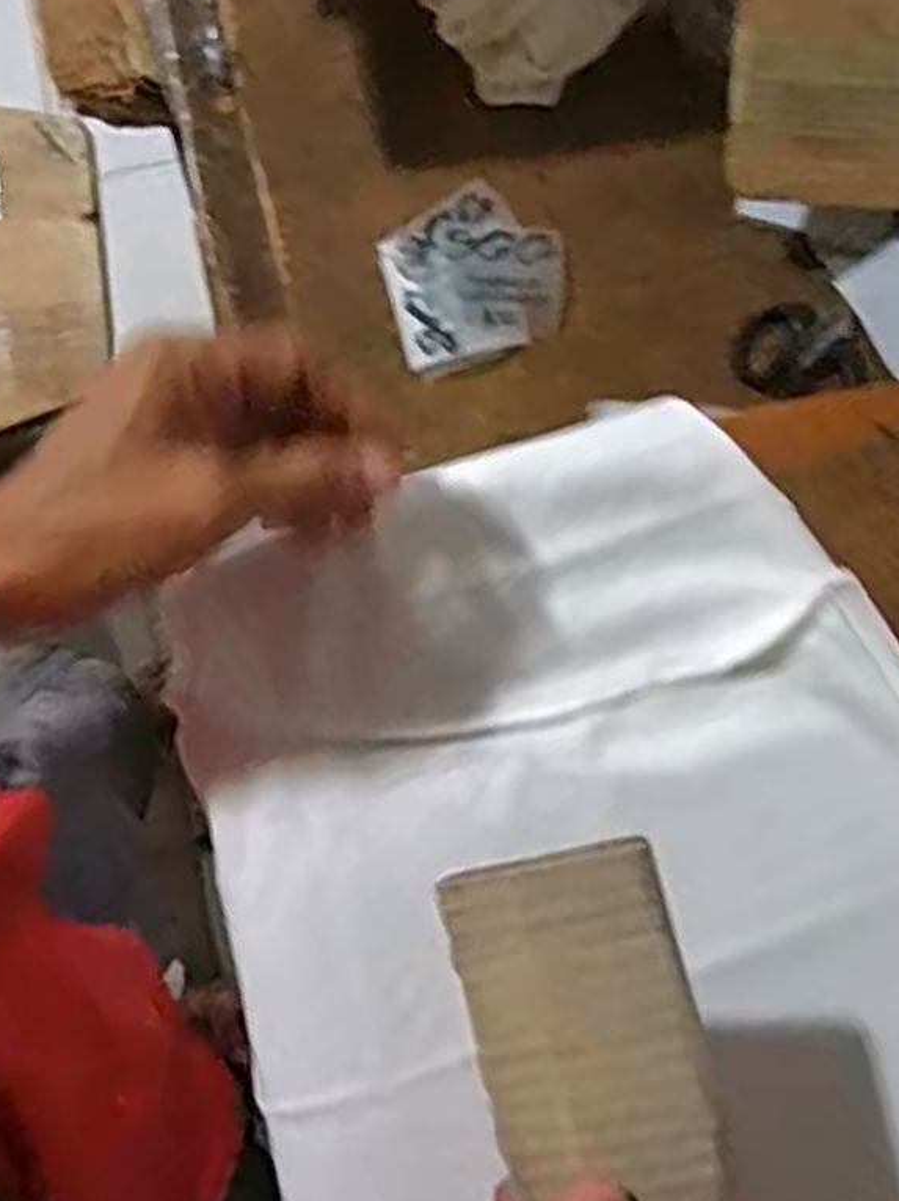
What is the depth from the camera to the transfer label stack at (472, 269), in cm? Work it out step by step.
Opposite edges: (386, 298), (565, 250)
Real size across the line of sight ≈ 9.1 cm
Size in pixels = √((565 − 386)² + (298 − 250)²) = 185 px
Focal length ≈ 1180 px
Depth = focal length × real size ÷ size in pixels = 1180 × 9.1 ÷ 185 = 58.0 cm
